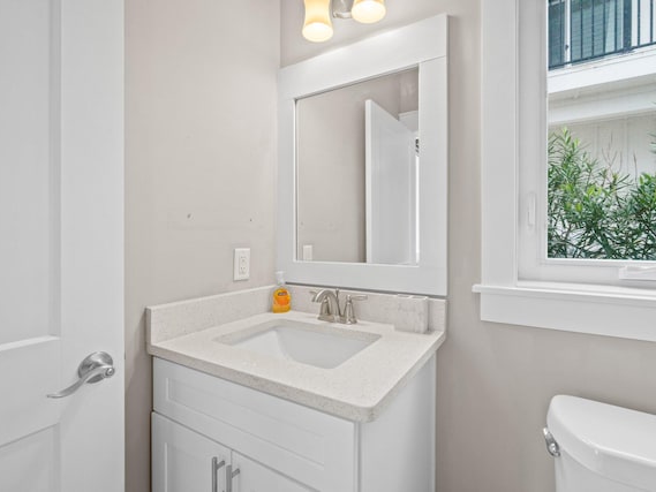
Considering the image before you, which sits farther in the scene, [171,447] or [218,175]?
[218,175]

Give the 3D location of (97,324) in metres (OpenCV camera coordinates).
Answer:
(-0.52, 0.18, 0.79)

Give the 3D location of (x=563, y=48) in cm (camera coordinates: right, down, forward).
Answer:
(71, -60, 101)

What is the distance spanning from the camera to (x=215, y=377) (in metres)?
0.92

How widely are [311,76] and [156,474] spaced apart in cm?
149

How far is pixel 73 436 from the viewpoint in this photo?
76cm

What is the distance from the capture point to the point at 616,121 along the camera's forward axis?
3.12 feet

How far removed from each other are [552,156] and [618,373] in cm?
63

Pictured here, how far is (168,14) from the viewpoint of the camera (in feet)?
3.65

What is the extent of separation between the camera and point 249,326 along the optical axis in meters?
1.23

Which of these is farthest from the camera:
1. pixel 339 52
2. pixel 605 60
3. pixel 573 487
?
pixel 339 52

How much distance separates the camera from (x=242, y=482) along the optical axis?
0.86m

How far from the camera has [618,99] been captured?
0.95 meters

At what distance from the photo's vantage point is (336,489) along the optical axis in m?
0.70

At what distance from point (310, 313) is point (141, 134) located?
2.83ft

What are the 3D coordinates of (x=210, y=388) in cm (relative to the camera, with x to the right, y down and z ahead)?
(-31, 38, 92)

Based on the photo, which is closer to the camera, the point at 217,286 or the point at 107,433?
the point at 107,433

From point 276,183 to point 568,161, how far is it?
1068 millimetres

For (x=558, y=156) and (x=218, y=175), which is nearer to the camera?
(x=558, y=156)

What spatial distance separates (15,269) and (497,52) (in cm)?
131

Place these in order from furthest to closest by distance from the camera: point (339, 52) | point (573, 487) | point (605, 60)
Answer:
point (339, 52) > point (605, 60) > point (573, 487)

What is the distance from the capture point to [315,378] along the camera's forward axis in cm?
80

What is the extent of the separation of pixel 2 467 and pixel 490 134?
1.39 metres
